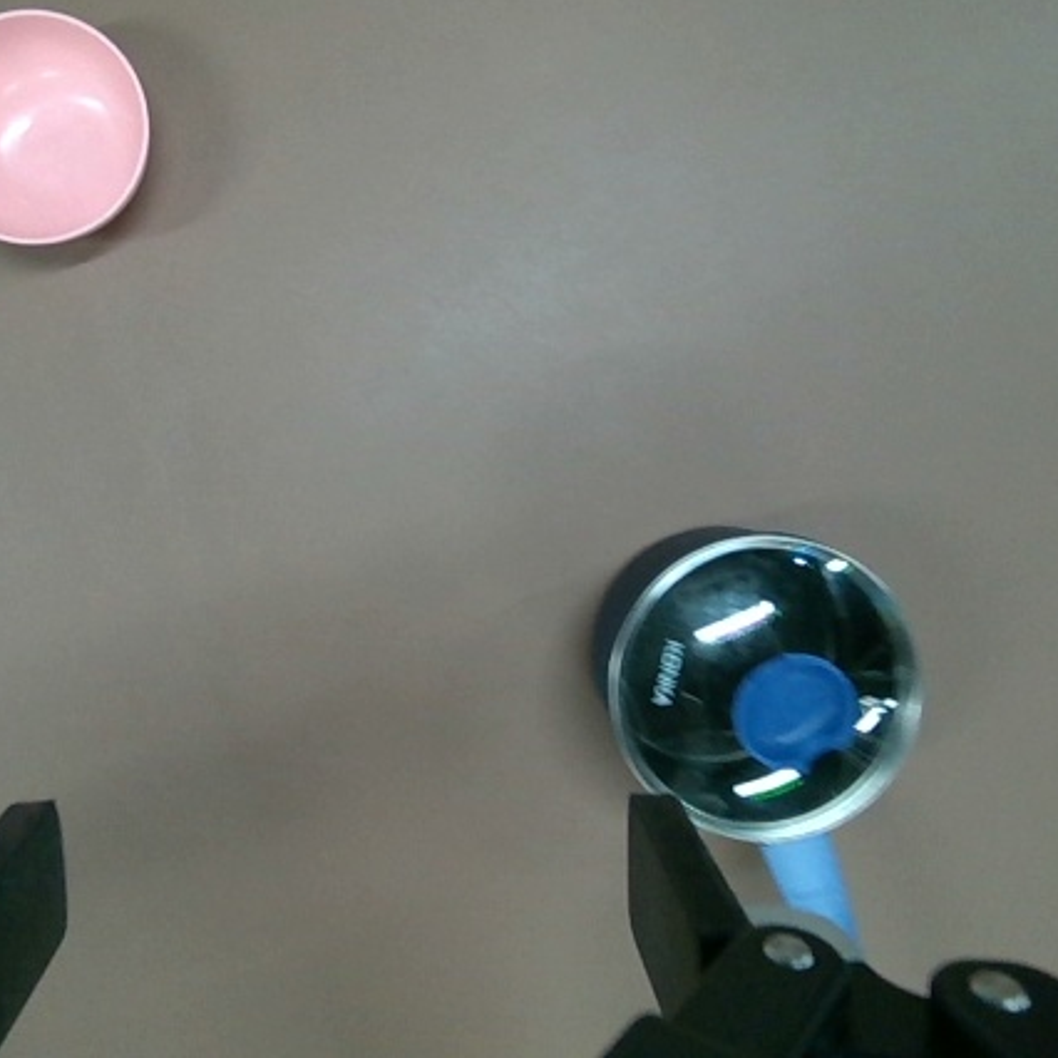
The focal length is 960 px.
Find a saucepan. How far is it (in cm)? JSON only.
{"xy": [766, 681], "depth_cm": 51.2}
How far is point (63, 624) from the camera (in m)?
0.625
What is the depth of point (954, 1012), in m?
0.093
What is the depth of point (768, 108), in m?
0.601
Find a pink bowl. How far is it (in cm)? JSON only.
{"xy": [28, 125], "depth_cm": 59.9}
